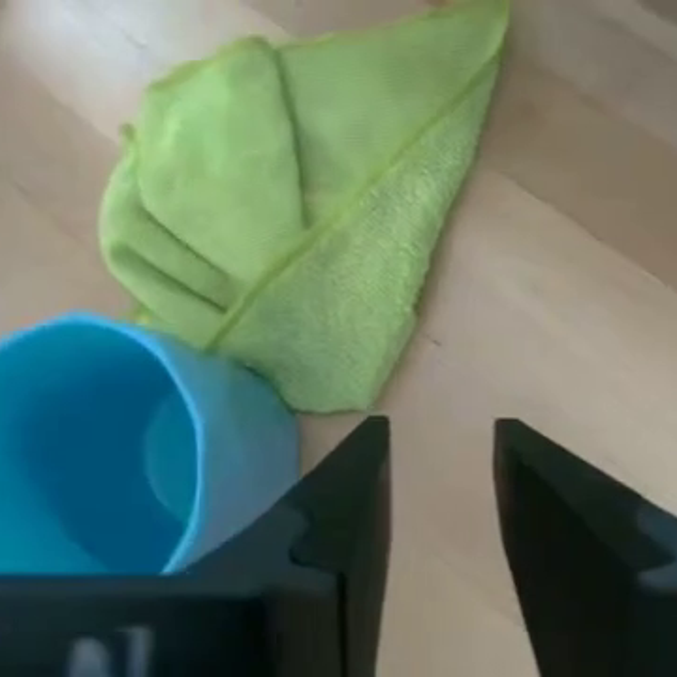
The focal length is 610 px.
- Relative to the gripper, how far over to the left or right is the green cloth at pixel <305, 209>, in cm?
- Left: 4.9 centimetres
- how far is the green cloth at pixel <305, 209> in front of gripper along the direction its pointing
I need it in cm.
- 16.0 centimetres
